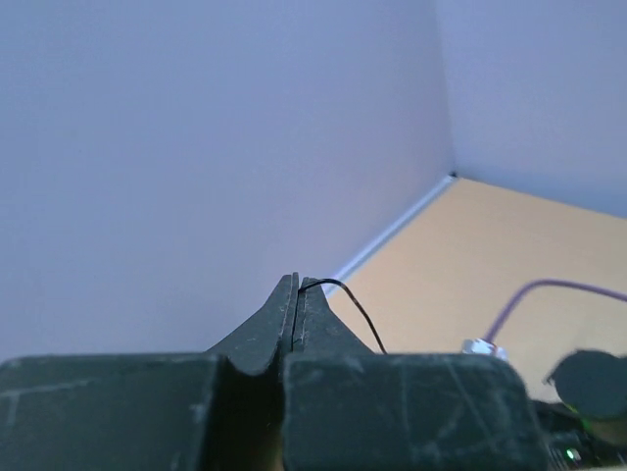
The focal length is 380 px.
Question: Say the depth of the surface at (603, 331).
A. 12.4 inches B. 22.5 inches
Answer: B

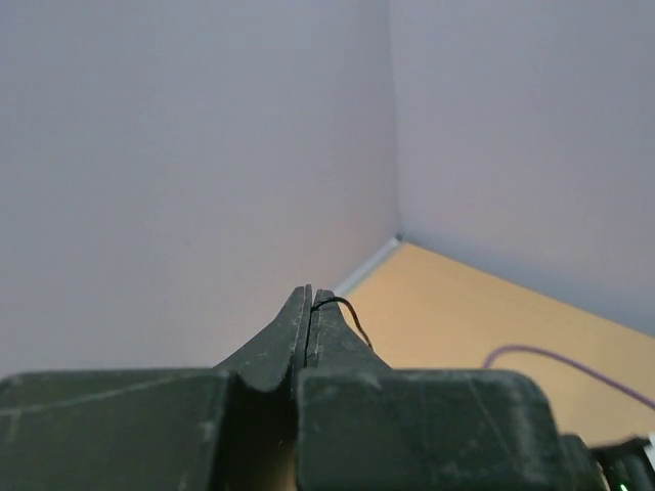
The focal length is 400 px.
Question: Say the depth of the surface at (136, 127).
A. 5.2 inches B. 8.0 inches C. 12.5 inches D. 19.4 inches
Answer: D

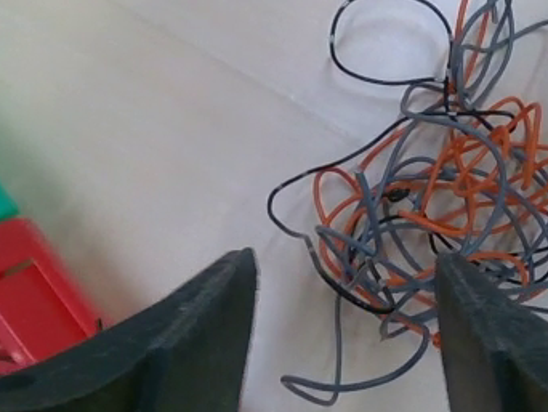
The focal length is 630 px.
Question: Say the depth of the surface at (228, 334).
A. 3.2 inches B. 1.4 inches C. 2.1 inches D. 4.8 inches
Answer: D

